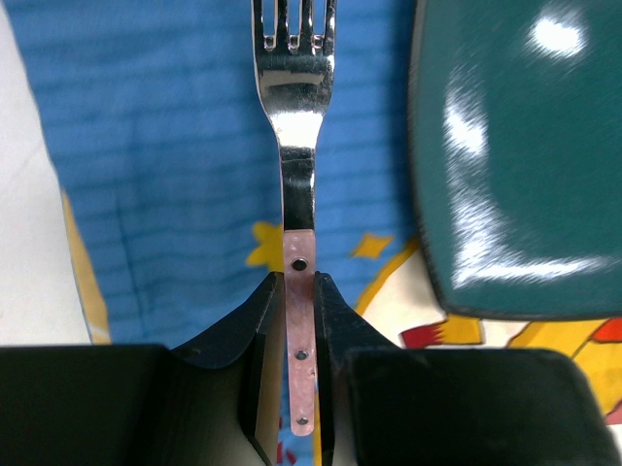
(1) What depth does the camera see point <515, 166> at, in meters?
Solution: About 0.144 meters.
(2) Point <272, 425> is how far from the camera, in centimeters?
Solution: About 9.8 centimeters.
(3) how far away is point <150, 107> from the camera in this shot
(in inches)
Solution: About 5.1 inches.
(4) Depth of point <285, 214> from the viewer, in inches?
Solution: About 5.0 inches.
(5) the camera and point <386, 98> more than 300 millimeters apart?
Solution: No.
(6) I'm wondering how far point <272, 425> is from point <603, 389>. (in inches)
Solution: About 7.1 inches.
